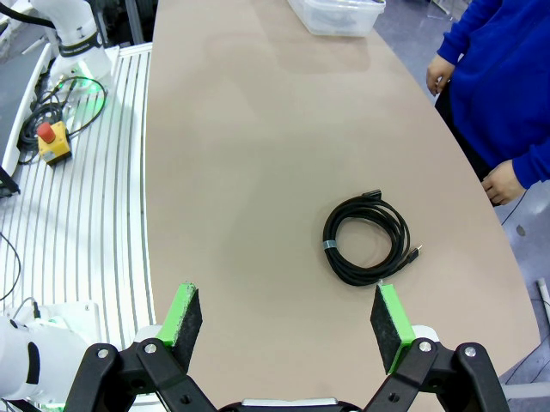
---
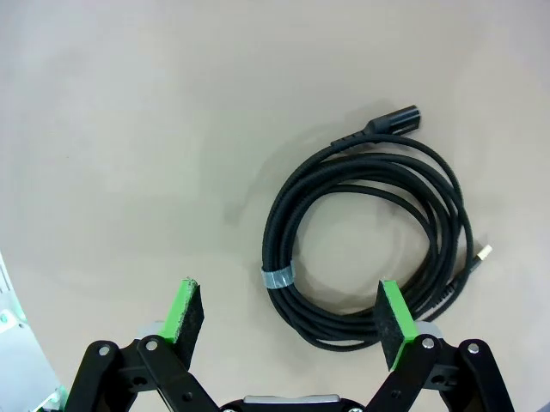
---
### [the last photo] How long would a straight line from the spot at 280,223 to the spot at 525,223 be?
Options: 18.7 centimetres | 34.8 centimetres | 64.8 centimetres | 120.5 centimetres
18.7 centimetres

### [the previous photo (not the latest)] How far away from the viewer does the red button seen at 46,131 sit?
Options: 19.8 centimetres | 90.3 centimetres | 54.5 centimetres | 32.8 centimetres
54.5 centimetres

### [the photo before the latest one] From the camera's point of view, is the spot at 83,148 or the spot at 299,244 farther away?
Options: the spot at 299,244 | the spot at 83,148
the spot at 83,148

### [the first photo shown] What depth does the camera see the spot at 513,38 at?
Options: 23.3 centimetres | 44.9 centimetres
44.9 centimetres

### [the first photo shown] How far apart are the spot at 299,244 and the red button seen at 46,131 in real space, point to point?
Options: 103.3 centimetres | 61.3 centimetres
61.3 centimetres

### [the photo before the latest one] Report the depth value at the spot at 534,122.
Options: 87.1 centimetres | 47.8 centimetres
47.8 centimetres

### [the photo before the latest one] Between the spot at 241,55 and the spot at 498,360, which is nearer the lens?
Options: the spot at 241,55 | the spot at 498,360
the spot at 498,360

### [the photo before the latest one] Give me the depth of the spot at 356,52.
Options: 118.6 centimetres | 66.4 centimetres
66.4 centimetres

